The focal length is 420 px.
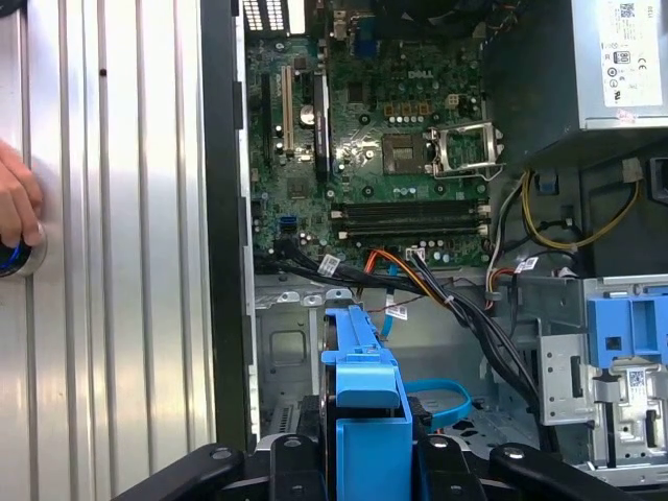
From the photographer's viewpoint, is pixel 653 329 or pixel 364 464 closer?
pixel 364 464

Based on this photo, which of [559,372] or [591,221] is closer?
[559,372]

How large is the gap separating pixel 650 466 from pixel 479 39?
1.330ft

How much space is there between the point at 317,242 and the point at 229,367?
18.7 cm

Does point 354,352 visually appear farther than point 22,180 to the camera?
No

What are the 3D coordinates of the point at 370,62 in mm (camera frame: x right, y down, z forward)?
(39, -203, 429)

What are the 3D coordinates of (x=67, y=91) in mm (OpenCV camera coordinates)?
(-280, -175, 432)

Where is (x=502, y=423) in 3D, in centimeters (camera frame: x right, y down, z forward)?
(16.1, 15.7, 38.7)

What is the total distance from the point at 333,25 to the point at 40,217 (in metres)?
0.35

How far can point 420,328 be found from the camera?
1.446 feet

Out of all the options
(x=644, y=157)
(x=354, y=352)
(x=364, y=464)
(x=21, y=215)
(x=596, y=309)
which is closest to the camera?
(x=364, y=464)

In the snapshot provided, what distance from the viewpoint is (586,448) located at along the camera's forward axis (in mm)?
286

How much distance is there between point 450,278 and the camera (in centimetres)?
43.5

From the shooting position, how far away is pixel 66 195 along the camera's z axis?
0.43 m

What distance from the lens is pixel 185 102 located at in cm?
43.7

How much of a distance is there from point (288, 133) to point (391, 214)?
131mm

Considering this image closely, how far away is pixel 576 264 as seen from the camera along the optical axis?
0.43 meters

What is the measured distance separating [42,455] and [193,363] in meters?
0.18

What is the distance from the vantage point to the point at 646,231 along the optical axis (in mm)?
344

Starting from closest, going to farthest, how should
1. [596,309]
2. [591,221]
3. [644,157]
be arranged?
[596,309] < [644,157] < [591,221]

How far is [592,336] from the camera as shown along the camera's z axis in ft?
0.91

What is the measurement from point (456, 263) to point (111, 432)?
0.40 meters

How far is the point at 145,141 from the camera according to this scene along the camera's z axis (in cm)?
43.3
